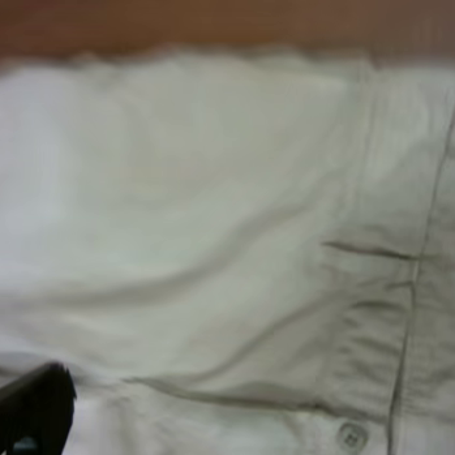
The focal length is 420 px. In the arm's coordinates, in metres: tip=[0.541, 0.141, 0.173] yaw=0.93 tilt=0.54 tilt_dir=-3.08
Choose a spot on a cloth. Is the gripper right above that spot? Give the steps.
Cloth: pixel (179, 220)
Going straight down, the gripper lands at: (375, 281)
Offset right in the picture ≈ -0.146 m
Offset up in the picture ≈ 0.037 m
Picture right, in the arm's axes = (cos(yaw), sin(yaw)) = (cos(0.93), sin(0.93)) = (0.598, 0.802)
Picture up, in the arm's axes = (-sin(yaw), cos(yaw)) = (-0.802, 0.598)
Move = offset right × picture right + offset up × picture up = -0.146 × (0.598, 0.802) + 0.037 × (-0.802, 0.598) = (-0.117, -0.095) m
New position = tip + move = (0.541, 0.141) + (-0.117, -0.095) = (0.424, 0.046) m
Distance to move = √((-0.117)² + (-0.095)²) = 0.151 m
Lined up (within 0.02 m)? 0.151 ≥ 0.02, so no
